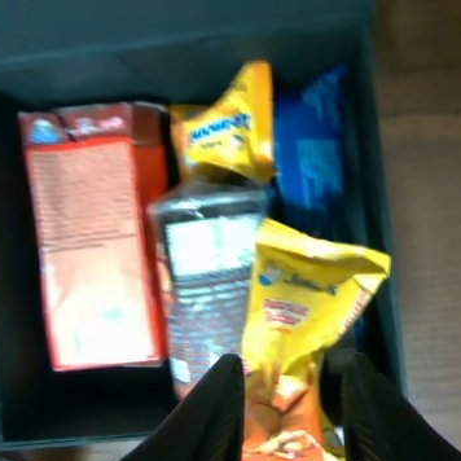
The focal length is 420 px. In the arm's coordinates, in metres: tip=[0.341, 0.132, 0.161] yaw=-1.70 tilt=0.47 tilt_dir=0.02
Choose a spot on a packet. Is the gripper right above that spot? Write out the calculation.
Packet: at (306, 304)
Spot straight below the gripper: (303, 319)
Gap right in the picture: about 0.001 m
Gap up in the picture: about 0.006 m
Picture right, in the arm's axes = (cos(yaw), sin(yaw)) = (cos(-1.70), sin(-1.70)) = (-0.129, -0.992)
Picture up, in the arm's axes = (-sin(yaw), cos(yaw)) = (0.992, -0.129)
Move = gap right * picture right + gap up * picture up = 0.001 * (-0.129, -0.992) + 0.006 * (0.992, -0.129) = (0.006, -0.002) m
Target = tip + move = (0.341, 0.132) + (0.006, -0.002) = (0.347, 0.130) m
Distance to move = sqrt(0.006^2 + (-0.002)^2) = 0.006 m
Lined up (within 0.02 m)? 0.006 < 0.02, so yes
